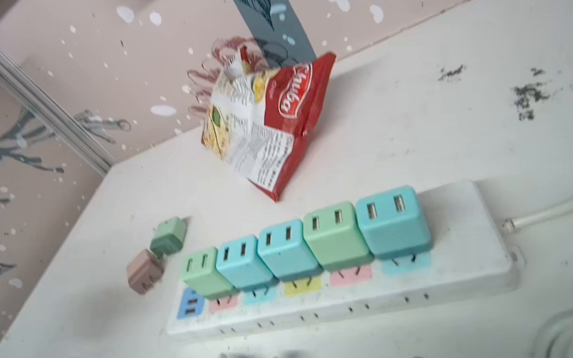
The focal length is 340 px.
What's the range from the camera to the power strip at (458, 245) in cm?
It's roughly 24.9 centimetres from the lens.
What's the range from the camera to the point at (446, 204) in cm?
It's roughly 27.4 centimetres from the lens.
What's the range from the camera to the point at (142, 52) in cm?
It's roughly 66.8 centimetres from the lens.
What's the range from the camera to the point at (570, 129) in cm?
It's roughly 30.3 centimetres from the lens.
